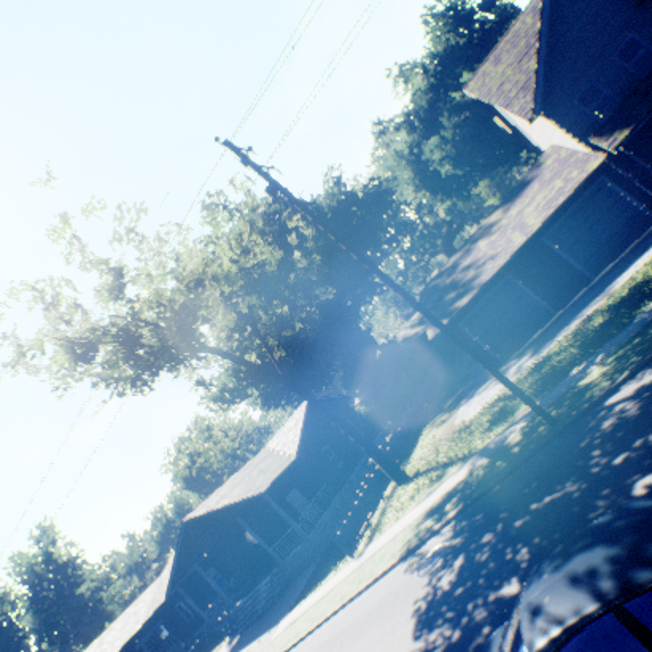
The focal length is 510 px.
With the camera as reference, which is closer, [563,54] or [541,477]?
[541,477]

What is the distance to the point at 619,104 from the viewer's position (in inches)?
903

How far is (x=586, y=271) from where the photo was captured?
24.5 m

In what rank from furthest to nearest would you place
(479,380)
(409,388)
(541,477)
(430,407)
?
1. (409,388)
2. (430,407)
3. (479,380)
4. (541,477)

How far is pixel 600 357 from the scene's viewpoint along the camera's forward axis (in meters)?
14.8

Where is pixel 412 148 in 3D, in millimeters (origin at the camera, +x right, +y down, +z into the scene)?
(10011, -20934, 62764)

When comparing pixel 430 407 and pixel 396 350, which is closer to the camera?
pixel 430 407

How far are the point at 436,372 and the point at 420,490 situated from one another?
25.0 meters

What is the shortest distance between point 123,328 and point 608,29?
81.7ft

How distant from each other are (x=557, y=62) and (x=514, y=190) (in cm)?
689

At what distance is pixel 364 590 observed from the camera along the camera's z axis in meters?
15.8

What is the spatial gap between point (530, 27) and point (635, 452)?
2462 cm

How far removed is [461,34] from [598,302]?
55.5 metres

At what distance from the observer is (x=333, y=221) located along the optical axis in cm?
5598

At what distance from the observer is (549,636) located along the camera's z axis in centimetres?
458

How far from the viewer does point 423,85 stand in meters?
62.4

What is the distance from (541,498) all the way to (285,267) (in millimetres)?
42210

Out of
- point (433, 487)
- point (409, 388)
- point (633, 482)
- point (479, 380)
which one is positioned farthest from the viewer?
point (409, 388)

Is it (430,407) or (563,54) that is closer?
(563,54)

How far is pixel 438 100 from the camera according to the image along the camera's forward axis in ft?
204

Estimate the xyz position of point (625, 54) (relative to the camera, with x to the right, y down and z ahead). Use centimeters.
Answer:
(1670, -1517, 3099)

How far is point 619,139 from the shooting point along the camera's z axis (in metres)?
22.2

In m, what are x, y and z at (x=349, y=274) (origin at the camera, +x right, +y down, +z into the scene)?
(2.44, -5.87, 59.94)
